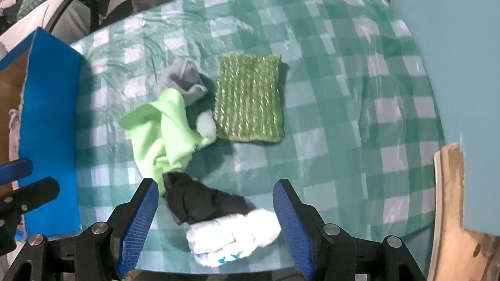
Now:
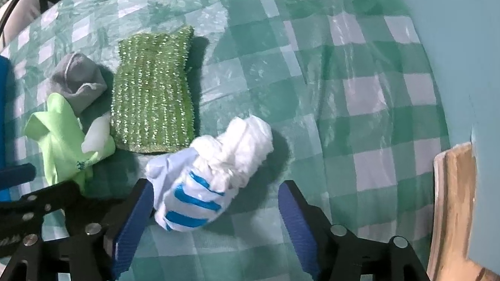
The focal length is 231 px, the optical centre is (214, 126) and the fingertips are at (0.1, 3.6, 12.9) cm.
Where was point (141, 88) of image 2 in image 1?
[243, 93]
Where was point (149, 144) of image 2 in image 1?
[248, 135]
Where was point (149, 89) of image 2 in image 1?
[250, 95]
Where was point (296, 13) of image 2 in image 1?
[345, 52]
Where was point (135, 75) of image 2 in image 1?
[237, 84]
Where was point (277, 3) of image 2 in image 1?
[333, 44]
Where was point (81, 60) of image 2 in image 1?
[192, 66]
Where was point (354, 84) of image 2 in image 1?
[381, 102]
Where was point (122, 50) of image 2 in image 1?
[224, 64]
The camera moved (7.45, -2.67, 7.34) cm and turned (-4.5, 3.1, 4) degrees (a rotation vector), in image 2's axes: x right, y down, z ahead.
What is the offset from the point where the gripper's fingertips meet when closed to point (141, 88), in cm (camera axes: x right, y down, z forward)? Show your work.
Match in image 1: (243, 93)
Lens distortion: small
Without the rotation = (243, 93) rotated by (4.5, -3.1, -4) degrees = (228, 73)
Parallax in x = 228 - 141 = 87 px
Pixels from centre = 228 - 214 = 14 px
Depth = (focal length * move right - pixels from centre * move ahead) / parallax = (231 * 7.45 - 14 * 7.34) / 87 = (1720.95 - 102.76) / 87 = 1618.19 / 87 = 18.6 cm
Right of the camera ~ -6.2 cm
Down from the camera ~ -3.3 cm
From the fingertips = (right, down, depth) - fingertips = (-6.2, -3.3, 18.6) - (0.1, 3.6, 12.9) = (-6.3, -6.9, 5.7) cm
If I closed now, would that point be between the fingertips? no
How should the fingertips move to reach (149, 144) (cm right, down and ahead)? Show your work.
Match in image 1: (248, 135)
Lens distortion: small
Without the rotation = (248, 135) rotated by (4.5, -3.1, -4) degrees = (235, 115)
Parallax in x = 235 - 149 = 86 px
Pixels from centre = 235 - 214 = 21 px
Depth = (focal length * move right - pixels from centre * move ahead) / parallax = (231 * 7.45 - 21 * 7.34) / 86 = (1720.95 - 154.14) / 86 = 1566.81 / 86 = 18.2 cm
Right of the camera ~ -5.4 cm
Down from the camera ~ 1.5 cm
From the fingertips = (right, down, depth) - fingertips = (-5.4, 1.5, 18.2) - (0.1, 3.6, 12.9) = (-5.5, -2.1, 5.3) cm
If I closed now, would that point be between the fingertips? no
